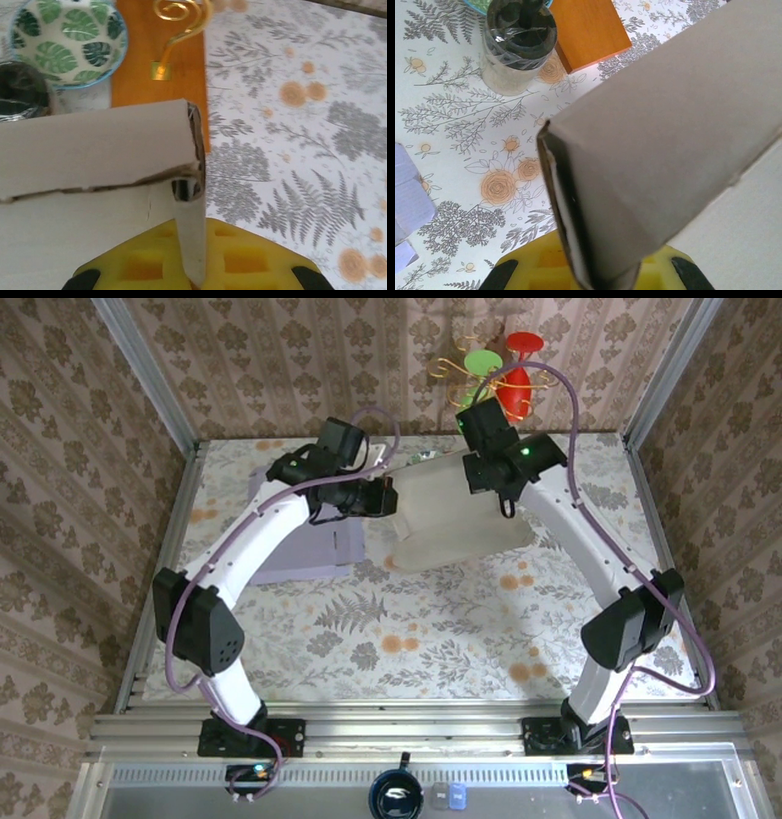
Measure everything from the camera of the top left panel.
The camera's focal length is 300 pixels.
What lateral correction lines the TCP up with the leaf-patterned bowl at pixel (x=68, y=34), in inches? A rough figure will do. left by 6
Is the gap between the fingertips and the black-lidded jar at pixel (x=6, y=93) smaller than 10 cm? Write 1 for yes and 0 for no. 0
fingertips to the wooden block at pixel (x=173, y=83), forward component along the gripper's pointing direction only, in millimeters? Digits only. 291
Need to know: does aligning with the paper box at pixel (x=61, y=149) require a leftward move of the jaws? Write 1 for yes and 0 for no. 1
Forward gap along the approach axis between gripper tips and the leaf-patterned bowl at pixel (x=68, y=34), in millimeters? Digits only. 311
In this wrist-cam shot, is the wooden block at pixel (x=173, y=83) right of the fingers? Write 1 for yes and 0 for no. 0
